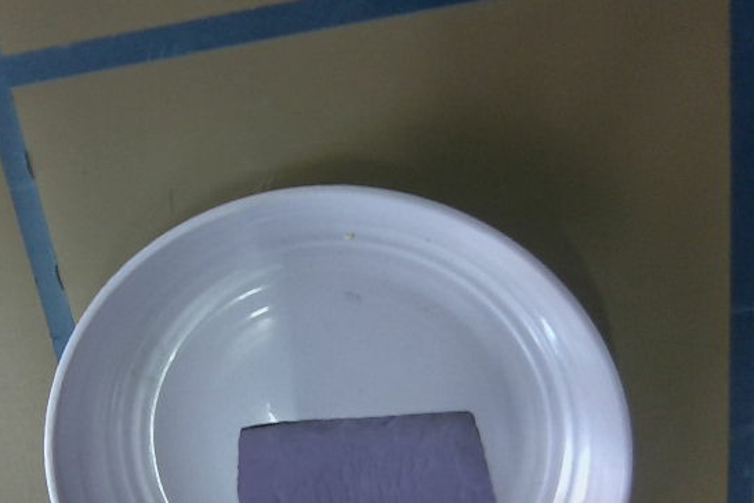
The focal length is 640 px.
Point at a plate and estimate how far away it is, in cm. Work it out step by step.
Position in the image: (310, 301)
Edge pixels: (46, 422), (616, 375)
Apparent span = sqrt((616 - 46)^2 + (422 - 375)^2) = 572 px
Actual span ≈ 18.8 cm
Depth = focal length * actual span / apparent span = 640 * 18.8 / 572 = 21.0 cm
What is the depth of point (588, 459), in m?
0.22
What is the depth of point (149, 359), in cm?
22.6
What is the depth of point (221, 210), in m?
0.19
